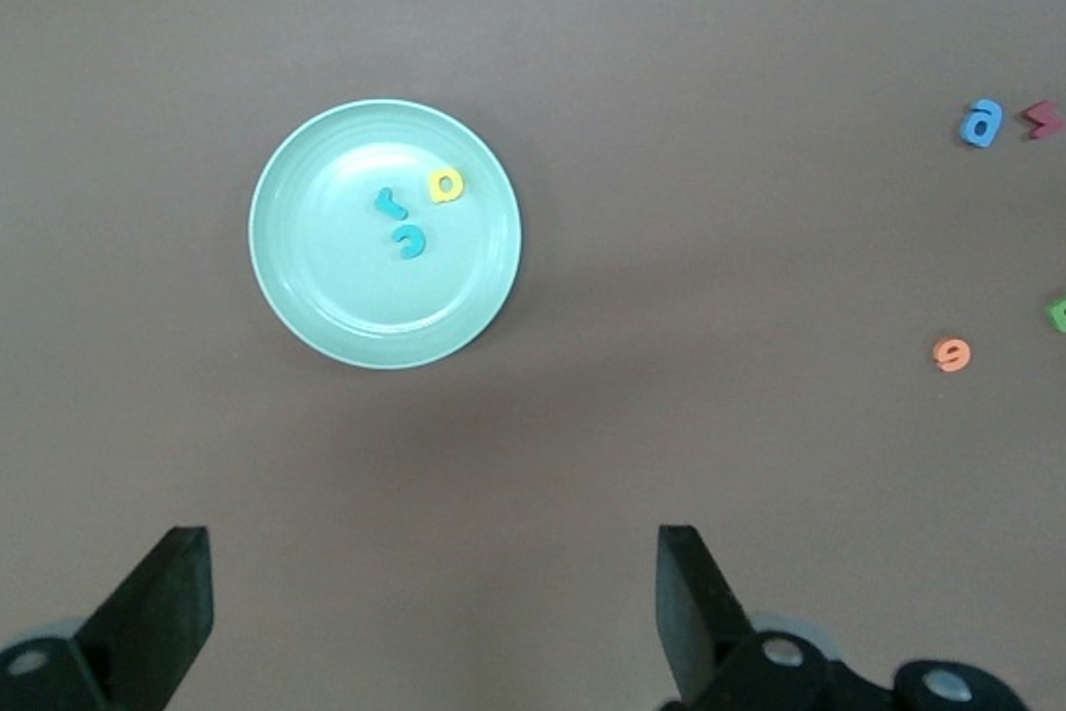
the green plate measured width:
0.196 metres
